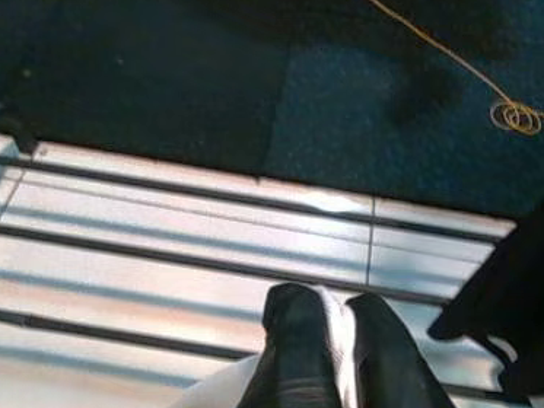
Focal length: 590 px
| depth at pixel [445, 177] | 95.2 cm |
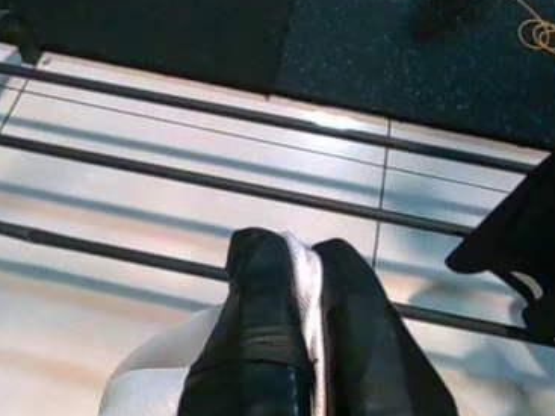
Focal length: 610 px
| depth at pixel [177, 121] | 86.7 cm |
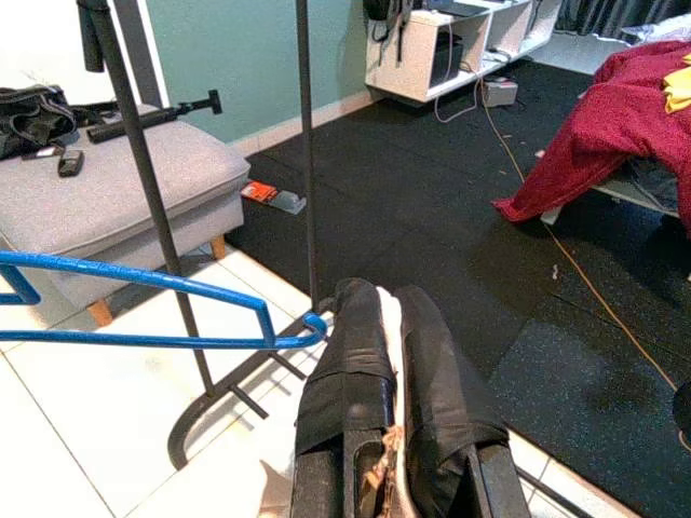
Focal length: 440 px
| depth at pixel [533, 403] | 95.8 cm |
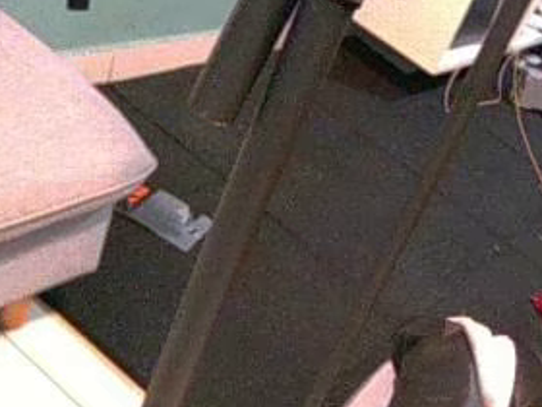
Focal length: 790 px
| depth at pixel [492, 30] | 52.0 cm |
